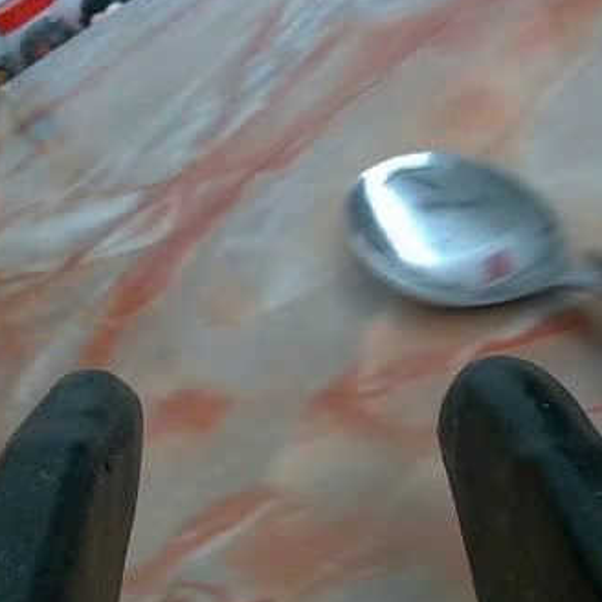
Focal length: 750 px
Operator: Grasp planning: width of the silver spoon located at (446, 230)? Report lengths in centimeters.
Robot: 4.9 cm
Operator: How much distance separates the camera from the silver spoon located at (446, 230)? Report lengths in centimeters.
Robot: 17.1 cm
